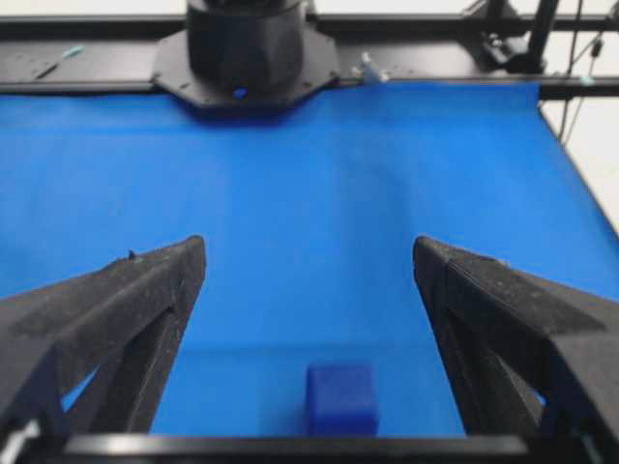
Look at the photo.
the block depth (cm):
34.7
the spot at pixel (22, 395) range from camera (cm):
8.9
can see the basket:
False
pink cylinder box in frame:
False
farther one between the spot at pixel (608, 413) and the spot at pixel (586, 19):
spot at pixel (586, 19)
